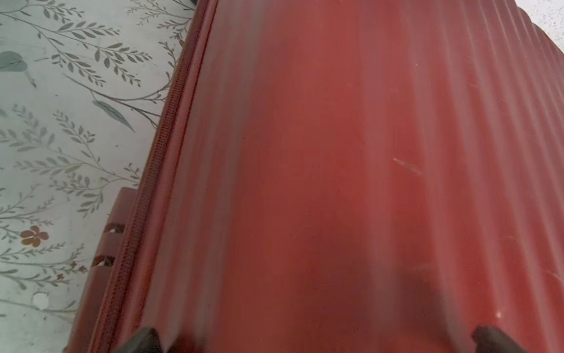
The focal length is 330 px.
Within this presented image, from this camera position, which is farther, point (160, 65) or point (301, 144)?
point (160, 65)

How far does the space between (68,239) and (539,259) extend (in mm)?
298

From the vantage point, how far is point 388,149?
11.2cm

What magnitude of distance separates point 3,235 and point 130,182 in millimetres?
83

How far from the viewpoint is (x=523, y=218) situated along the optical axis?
138 millimetres

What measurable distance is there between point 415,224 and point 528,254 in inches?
2.68

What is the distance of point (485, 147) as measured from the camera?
142 mm

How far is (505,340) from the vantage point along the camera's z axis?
7.9cm

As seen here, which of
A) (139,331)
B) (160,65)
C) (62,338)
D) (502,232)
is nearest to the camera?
(139,331)

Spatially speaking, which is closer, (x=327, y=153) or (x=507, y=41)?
(x=327, y=153)

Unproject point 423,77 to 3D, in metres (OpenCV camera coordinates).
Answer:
(0.063, -0.041, 0.136)

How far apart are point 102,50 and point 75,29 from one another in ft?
0.09

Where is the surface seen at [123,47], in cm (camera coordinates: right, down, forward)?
(-14.9, -11.7, 33.3)

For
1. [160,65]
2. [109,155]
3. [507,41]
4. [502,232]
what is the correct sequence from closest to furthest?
1. [502,232]
2. [507,41]
3. [109,155]
4. [160,65]

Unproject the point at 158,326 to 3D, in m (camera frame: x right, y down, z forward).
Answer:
(-0.037, 0.043, 0.110)

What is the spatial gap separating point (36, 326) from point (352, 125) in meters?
0.25

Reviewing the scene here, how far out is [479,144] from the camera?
14.0 centimetres

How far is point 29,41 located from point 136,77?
3.08 inches

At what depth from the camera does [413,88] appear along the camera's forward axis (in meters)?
0.13

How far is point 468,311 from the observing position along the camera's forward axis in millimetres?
102

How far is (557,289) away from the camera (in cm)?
13.1

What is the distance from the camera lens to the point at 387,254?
0.316 feet

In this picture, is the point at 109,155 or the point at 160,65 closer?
the point at 109,155
